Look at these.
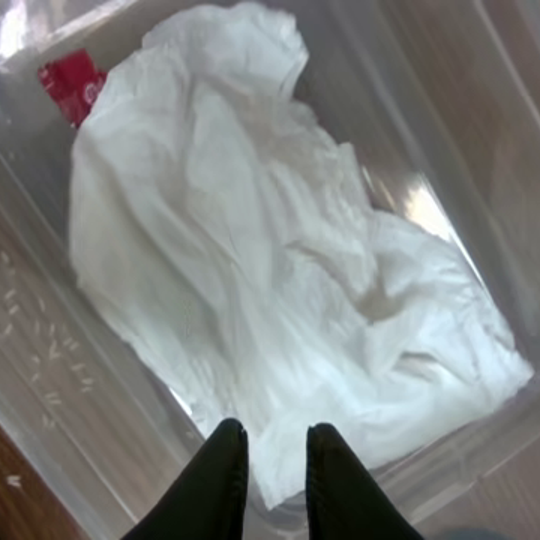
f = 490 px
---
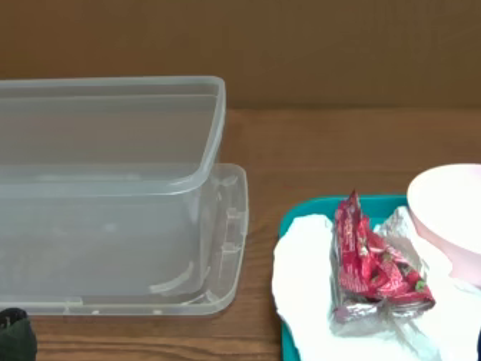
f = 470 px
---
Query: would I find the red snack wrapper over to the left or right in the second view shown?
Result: right
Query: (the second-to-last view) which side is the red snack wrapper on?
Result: left
